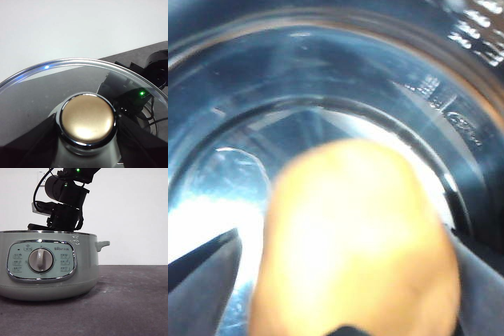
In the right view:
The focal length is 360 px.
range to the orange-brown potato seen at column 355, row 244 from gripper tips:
2.0 in.
